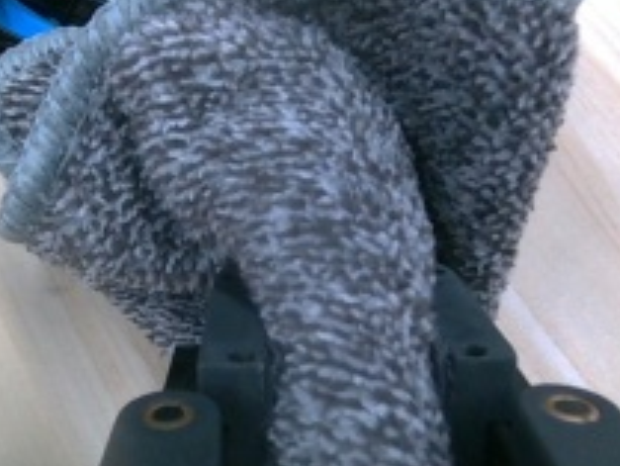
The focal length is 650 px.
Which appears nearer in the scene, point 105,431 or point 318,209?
point 318,209

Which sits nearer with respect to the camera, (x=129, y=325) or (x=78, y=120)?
(x=78, y=120)

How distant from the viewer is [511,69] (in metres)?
0.088

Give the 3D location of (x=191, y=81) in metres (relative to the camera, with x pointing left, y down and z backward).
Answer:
(0.015, -0.019, -0.080)

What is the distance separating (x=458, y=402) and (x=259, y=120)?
4.2cm

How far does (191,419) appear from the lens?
6.7 centimetres

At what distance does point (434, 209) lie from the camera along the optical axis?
0.099 m

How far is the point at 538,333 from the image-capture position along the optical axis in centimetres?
13.6

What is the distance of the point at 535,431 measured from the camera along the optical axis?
6.7 centimetres

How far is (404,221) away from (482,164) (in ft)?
0.057

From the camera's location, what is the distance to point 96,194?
84 millimetres

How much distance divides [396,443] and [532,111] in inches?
1.93

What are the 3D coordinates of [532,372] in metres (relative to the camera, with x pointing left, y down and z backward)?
(-0.045, 0.028, -0.132)

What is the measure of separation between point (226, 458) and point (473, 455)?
0.029 m

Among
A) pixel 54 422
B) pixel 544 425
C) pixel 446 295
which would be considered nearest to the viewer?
pixel 544 425

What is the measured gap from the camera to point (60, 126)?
0.079 m

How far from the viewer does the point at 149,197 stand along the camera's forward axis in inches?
3.43
